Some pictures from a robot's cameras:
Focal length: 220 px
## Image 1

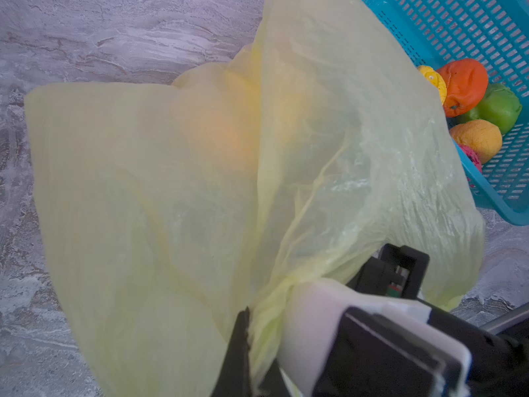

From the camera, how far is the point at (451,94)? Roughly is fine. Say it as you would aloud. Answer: three hundred thirty-seven millimetres
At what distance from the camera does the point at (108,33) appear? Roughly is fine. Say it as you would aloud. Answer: two hundred seventy-eight millimetres
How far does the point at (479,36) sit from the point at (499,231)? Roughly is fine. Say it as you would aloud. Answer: two hundred ninety-five millimetres
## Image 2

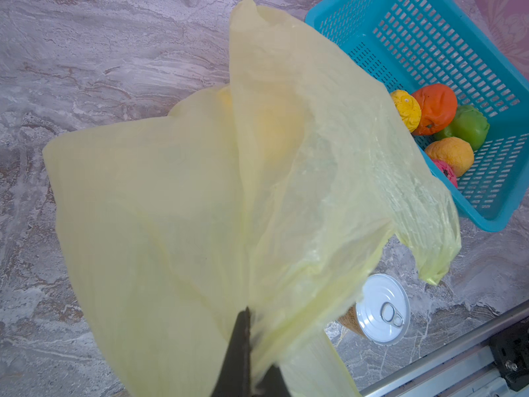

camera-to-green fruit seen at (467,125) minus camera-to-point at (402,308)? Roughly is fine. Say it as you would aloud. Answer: ninety-nine millimetres
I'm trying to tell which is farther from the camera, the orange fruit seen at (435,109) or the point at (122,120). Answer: the orange fruit seen at (435,109)
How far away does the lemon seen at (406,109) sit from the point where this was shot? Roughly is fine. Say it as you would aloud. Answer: three hundred forty-eight millimetres
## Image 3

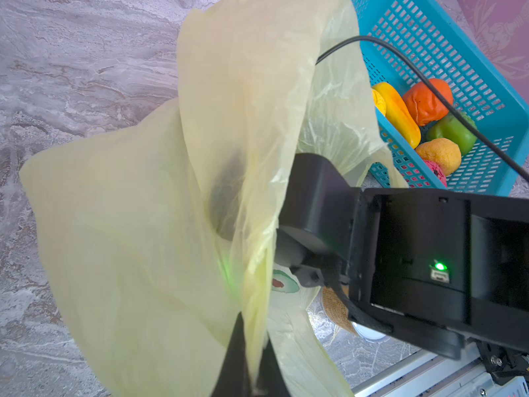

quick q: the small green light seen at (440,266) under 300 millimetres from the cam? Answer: yes
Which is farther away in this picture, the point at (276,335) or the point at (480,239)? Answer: the point at (276,335)
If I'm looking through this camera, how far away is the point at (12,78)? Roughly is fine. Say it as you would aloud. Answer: two hundred sixty-six millimetres
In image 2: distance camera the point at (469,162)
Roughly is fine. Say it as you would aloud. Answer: three hundred sixty-eight millimetres
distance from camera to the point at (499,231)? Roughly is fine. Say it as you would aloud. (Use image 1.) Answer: three hundred ninety-nine millimetres
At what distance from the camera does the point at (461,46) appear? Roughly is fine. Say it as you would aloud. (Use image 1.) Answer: three hundred eighty-one millimetres
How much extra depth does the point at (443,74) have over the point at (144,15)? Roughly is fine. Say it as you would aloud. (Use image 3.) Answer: seventy-nine millimetres
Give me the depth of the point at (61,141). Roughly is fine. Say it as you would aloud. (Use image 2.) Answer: two hundred sixty-five millimetres
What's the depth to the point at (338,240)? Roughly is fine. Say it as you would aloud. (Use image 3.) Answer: one hundred fifteen millimetres
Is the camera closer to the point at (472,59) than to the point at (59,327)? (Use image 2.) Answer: no
